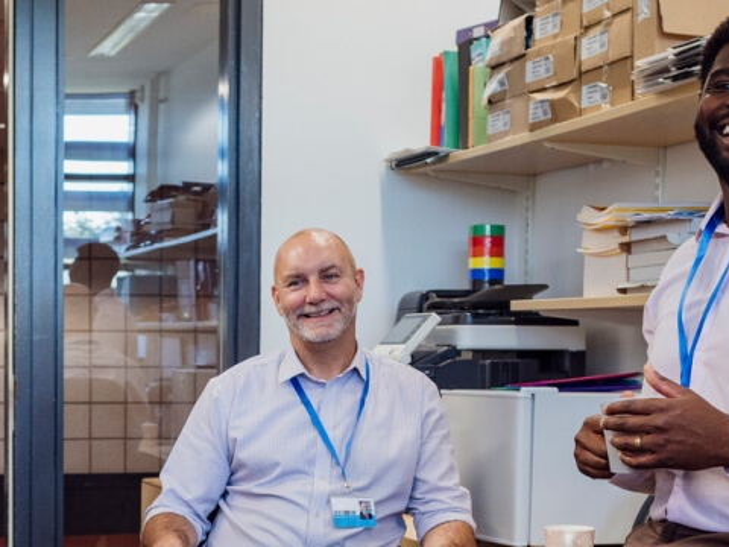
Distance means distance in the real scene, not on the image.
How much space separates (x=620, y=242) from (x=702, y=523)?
109cm

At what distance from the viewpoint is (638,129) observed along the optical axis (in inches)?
116

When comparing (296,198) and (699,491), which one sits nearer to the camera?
(699,491)

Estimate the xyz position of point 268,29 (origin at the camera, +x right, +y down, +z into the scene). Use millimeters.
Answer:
(-240, -598, 3518)

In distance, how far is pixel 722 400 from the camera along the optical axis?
72.8 inches

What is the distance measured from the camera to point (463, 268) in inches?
146

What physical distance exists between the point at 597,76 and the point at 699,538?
4.38ft

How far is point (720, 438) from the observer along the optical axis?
1708 millimetres

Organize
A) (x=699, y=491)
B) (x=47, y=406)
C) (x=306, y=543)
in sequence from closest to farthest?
(x=699, y=491)
(x=306, y=543)
(x=47, y=406)

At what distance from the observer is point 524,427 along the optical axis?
109 inches

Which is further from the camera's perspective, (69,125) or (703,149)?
(69,125)

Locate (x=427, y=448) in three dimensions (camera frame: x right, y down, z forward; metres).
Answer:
(0.12, 0.34, 2.82)

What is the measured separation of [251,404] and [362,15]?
120 cm

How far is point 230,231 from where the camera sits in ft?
11.4

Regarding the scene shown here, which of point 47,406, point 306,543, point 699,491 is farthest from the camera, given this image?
point 47,406

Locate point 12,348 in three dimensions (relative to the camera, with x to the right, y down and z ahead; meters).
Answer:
(-0.85, 0.18, 3.37)

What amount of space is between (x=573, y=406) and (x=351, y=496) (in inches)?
18.0

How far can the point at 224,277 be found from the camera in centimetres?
350

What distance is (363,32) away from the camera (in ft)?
11.8

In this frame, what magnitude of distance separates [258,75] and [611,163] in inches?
33.8

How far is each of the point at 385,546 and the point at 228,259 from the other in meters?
0.99

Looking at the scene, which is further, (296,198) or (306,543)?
(296,198)

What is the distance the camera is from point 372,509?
8.89ft
